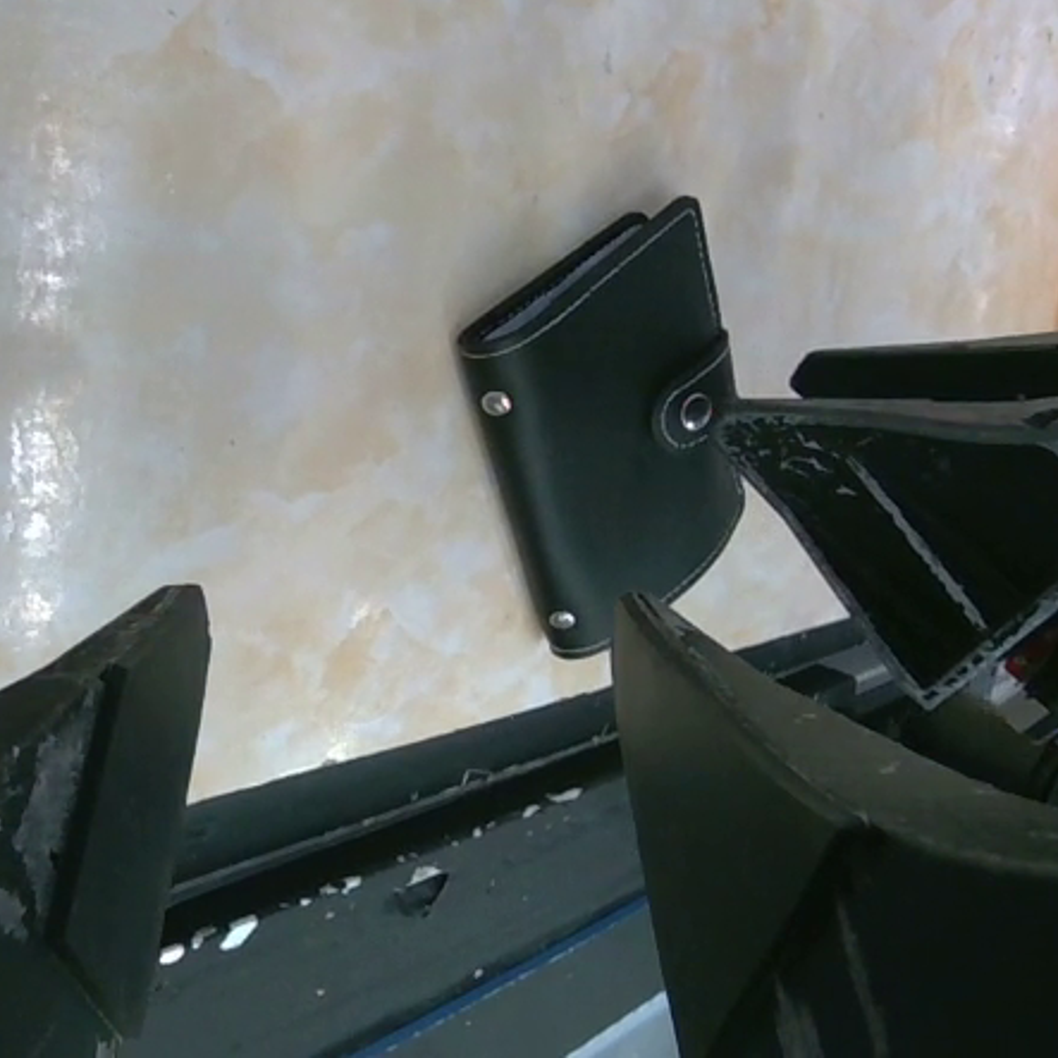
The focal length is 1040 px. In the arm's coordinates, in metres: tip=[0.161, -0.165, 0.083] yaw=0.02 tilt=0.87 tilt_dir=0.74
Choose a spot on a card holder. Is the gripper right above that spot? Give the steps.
Card holder: at (598, 378)
Spot straight below the gripper: (153, 489)
Gap right in the picture ≈ 0.114 m
Gap up in the picture ≈ 0.007 m
Picture right, in the arm's axes = (cos(yaw), sin(yaw)) = (cos(0.02), sin(0.02)) = (1.000, 0.020)
Picture up, in the arm's axes = (-sin(yaw), cos(yaw)) = (-0.020, 1.000)
Move = gap right * picture right + gap up * picture up = 0.114 * (1.000, 0.020) + 0.007 * (-0.020, 1.000) = (0.114, 0.009) m
Goal = tip + move = (0.161, -0.165) + (0.114, 0.009) = (0.275, -0.156) m
Length of the move = sqrt(0.114^2 + 0.009^2) = 0.114 m
Lined up (within 0.02 m)? 0.114 >= 0.02, so no
